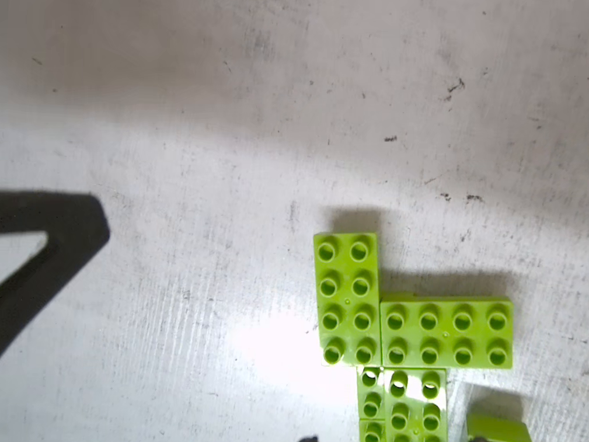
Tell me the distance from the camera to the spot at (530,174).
6.9 in
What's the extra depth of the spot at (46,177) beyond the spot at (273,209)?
1.8 in
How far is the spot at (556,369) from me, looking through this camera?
7.0 in
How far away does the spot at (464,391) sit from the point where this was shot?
7.7 in
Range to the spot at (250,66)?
8.8 in
